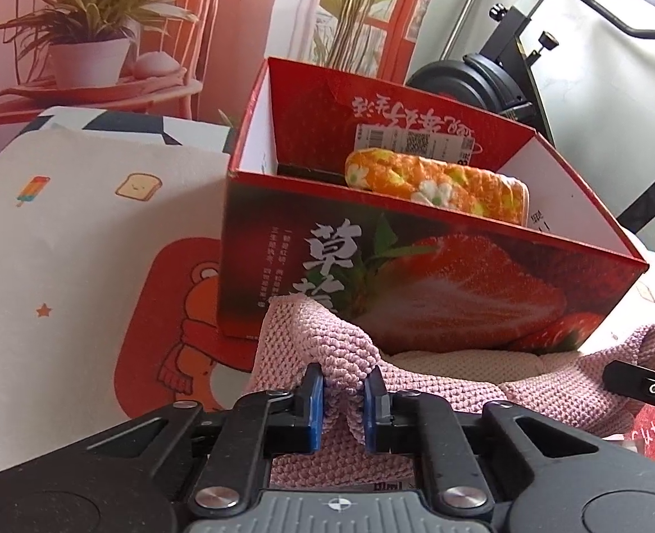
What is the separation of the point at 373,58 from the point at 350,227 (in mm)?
782

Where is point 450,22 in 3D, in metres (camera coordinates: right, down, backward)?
(0.429, -0.866, -1.260)

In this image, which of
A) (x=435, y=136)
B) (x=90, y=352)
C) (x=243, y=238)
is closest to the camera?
(x=243, y=238)

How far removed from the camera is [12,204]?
12.54 inches

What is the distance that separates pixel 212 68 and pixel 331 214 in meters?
0.635

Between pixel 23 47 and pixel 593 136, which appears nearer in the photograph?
pixel 23 47

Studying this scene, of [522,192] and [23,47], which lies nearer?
[522,192]

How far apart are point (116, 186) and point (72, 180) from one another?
0.174 ft

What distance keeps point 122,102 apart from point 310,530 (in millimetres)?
765

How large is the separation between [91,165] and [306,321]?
0.361 m

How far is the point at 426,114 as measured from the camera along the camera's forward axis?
1.321 ft

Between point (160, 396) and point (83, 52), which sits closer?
point (160, 396)

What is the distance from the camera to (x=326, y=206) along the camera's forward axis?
0.211 metres

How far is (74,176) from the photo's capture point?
1.213 ft

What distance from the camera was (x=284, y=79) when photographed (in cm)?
37.4

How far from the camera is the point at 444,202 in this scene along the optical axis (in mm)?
342

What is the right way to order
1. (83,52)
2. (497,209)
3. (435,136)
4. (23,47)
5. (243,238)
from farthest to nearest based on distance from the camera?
(83,52) → (23,47) → (435,136) → (497,209) → (243,238)

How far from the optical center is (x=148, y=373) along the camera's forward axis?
9.74 inches

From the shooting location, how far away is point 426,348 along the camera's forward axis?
0.962 ft

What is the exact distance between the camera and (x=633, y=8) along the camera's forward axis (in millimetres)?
790

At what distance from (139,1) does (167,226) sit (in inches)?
18.39

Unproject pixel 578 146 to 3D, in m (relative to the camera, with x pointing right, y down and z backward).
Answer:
(0.774, -0.377, -1.096)

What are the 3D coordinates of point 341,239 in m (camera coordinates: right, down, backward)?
(0.008, -0.015, -0.225)
